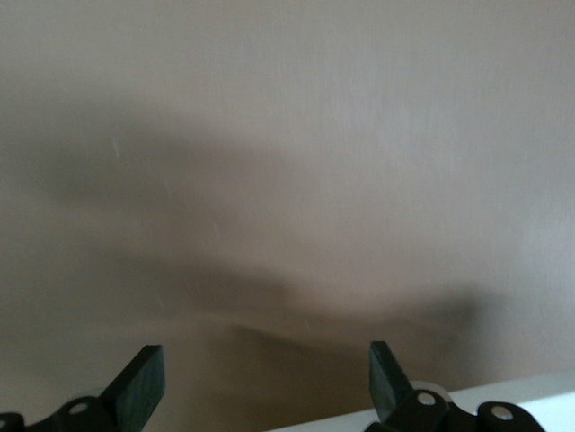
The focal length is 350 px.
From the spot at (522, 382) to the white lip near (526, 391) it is 1.2 centimeters.
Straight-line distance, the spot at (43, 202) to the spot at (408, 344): 22.3 centimeters.
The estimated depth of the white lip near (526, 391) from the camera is 19.5 centimeters.
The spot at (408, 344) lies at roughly 22.0 centimeters from the camera.
